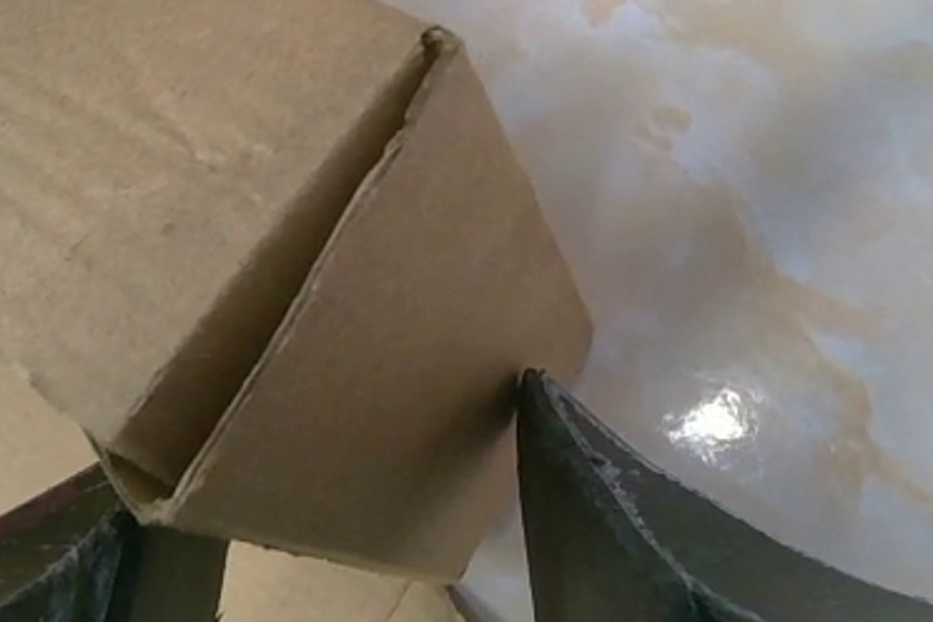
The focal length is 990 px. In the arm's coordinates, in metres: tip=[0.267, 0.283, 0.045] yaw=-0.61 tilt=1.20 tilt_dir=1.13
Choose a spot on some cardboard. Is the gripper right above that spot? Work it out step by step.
Cardboard: at (211, 209)
Going straight down, the gripper lands at: (379, 402)
Gap right in the picture ≈ 0.011 m, after correcting for the viewing angle (in raw pixels, the point is left of the landing spot)
Gap up in the picture ≈ 0.007 m
Picture right, in the arm's axes = (cos(yaw), sin(yaw)) = (cos(-0.61), sin(-0.61)) = (0.820, -0.573)
Picture up, in the arm's axes = (-sin(yaw), cos(yaw)) = (0.573, 0.820)
Move = gap right * picture right + gap up * picture up = 0.011 * (0.820, -0.573) + 0.007 * (0.573, 0.820) = (0.013, -0.001) m
New position = tip + move = (0.267, 0.283) + (0.013, -0.001) = (0.280, 0.282) m
Length of the move = sqrt(0.013^2 + (-0.001)^2) = 0.013 m
Lined up (within 0.02 m)? 0.013 < 0.02, so yes
